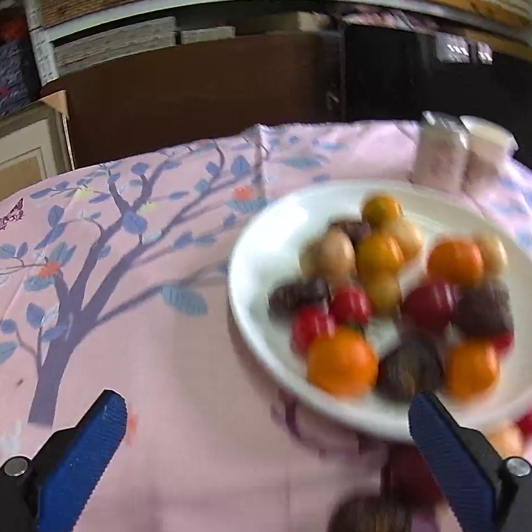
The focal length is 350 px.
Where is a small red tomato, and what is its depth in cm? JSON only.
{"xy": [311, 324], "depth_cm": 20.5}
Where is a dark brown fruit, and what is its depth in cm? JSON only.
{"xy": [370, 528], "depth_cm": 13.1}
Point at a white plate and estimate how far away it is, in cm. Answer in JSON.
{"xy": [264, 258], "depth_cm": 27.0}
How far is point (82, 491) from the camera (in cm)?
7.4
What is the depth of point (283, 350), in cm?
21.6
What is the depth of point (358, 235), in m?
0.276
